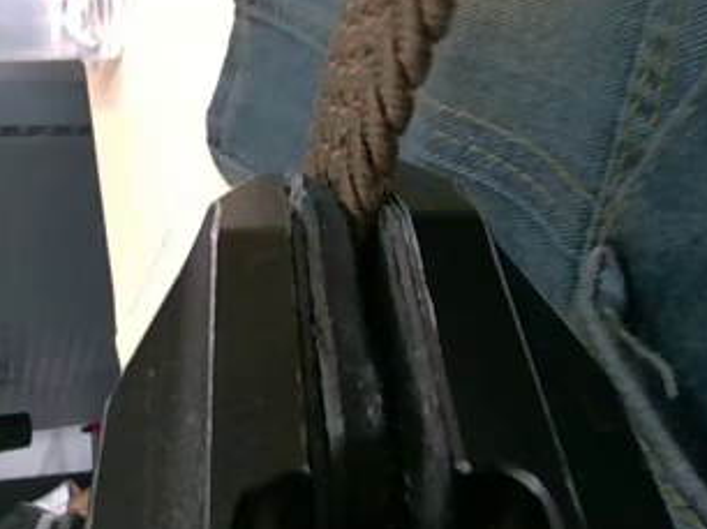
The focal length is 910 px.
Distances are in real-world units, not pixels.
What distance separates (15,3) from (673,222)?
0.544m

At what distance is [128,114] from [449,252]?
61.2 centimetres

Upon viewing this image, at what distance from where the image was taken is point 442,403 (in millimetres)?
61

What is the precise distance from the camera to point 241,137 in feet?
1.204

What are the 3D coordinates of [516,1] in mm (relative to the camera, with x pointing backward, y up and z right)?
(-197, 58, 36)

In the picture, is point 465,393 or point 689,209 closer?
point 465,393

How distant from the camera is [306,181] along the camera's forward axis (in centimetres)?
8.0

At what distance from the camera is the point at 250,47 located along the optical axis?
363 millimetres

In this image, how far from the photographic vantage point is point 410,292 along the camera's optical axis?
0.068 m

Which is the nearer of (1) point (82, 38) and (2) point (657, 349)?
(2) point (657, 349)

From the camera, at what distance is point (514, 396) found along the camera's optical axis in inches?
2.47

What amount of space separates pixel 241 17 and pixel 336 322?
12.65 inches

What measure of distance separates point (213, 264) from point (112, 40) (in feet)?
1.979

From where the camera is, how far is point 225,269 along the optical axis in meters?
0.069

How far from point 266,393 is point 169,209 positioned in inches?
19.68

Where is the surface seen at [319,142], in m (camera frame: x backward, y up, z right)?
(-0.081, 0.011, -0.003)

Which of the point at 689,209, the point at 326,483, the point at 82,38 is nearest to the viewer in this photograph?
the point at 326,483

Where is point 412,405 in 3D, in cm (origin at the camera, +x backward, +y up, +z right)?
(-6.3, -0.9, 0.4)

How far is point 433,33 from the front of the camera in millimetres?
72

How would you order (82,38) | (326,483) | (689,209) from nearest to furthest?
(326,483) → (689,209) → (82,38)

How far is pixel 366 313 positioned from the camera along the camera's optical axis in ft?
0.231
